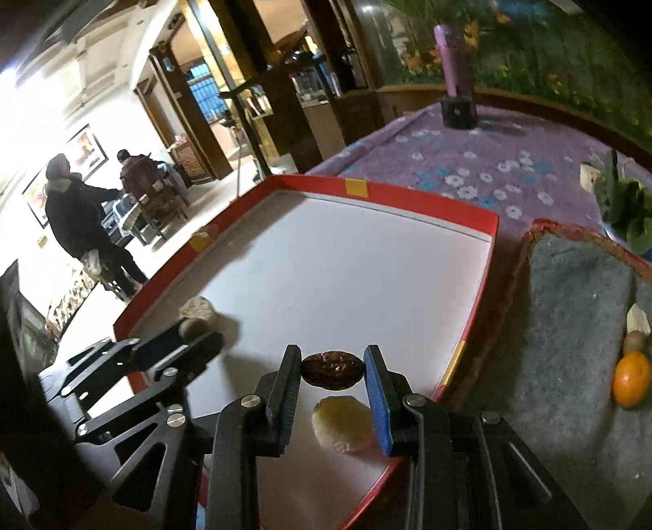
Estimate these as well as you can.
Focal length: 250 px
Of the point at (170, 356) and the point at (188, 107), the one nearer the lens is the point at (170, 356).
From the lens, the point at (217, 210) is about 2417 mm away.
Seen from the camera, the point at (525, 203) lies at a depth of 189 mm.
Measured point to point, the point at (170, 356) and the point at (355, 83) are 1685 mm apart.
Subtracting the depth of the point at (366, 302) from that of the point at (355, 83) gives 991 mm.
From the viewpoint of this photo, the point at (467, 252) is 169 mm away.
